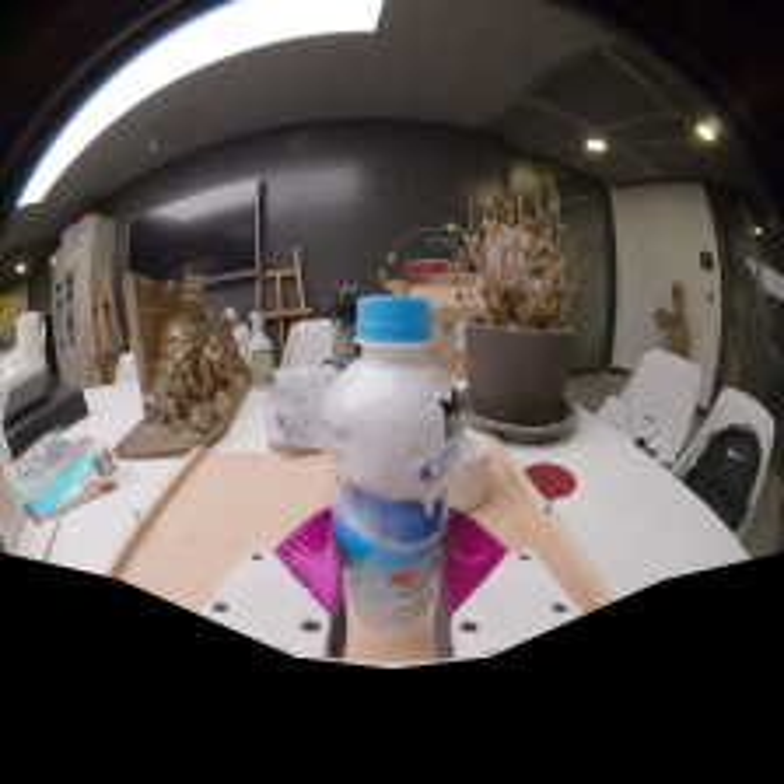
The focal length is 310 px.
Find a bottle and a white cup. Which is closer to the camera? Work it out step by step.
Bottle: pixel (393, 421), depth ≈ 9.2 cm
White cup: pixel (470, 481), depth ≈ 34.7 cm
Depths: 9.2 < 34.7
Answer: bottle
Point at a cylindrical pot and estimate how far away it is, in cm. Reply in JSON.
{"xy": [519, 376], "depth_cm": 50.1}
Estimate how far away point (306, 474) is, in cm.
45.2
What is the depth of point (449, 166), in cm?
220.5
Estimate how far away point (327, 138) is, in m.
1.936
